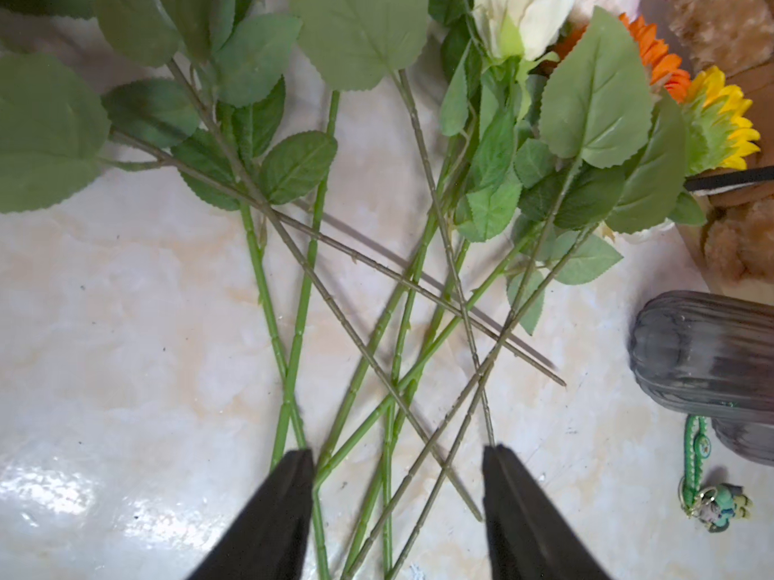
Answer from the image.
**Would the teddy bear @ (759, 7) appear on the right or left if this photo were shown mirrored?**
left

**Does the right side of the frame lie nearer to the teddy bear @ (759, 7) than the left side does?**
yes

